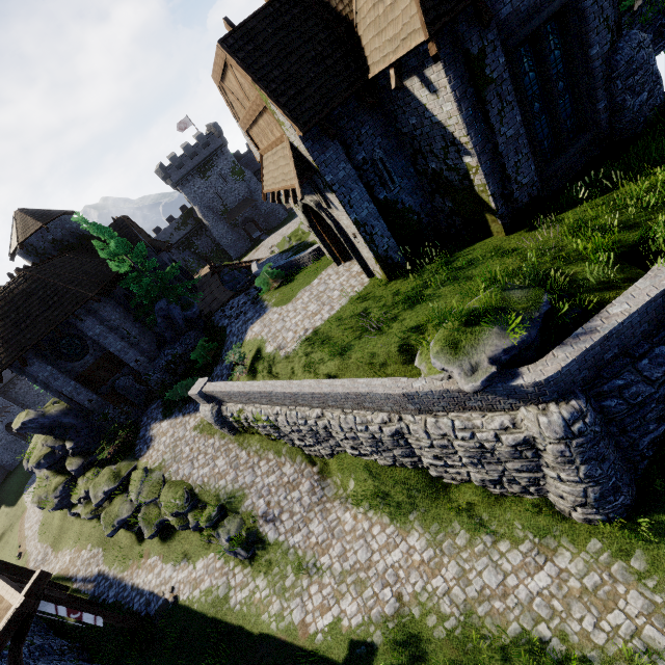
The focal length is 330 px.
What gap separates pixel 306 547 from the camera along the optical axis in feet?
39.6

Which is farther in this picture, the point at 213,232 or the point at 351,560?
the point at 213,232

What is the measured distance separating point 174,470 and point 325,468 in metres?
8.70

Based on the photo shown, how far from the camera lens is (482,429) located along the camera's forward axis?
8148 millimetres

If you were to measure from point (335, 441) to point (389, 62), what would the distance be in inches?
457

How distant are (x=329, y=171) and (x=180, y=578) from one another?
17484 millimetres

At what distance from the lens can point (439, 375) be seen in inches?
324

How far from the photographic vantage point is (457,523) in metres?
9.92

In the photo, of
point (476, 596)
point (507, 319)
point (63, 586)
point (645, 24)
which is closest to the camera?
point (507, 319)

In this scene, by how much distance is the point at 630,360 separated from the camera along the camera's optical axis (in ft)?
23.3

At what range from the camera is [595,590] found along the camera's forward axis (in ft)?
25.1

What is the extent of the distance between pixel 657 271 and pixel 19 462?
6444 cm

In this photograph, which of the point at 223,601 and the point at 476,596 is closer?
the point at 476,596

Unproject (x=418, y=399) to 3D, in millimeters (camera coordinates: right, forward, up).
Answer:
(2256, 8750, -1764)

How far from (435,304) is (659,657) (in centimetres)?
881

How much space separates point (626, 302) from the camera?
6930 mm

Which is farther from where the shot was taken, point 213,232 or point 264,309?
point 213,232

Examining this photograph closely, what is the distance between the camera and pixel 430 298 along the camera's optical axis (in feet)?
35.2

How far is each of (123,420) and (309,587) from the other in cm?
1740

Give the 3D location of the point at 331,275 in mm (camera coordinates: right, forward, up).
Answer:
(-26, 16656, 2837)

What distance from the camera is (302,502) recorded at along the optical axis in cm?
1330

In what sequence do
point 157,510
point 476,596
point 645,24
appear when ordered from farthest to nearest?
point 157,510, point 645,24, point 476,596

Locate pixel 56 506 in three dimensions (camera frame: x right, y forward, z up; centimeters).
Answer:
(-1728, 2083, -1090)
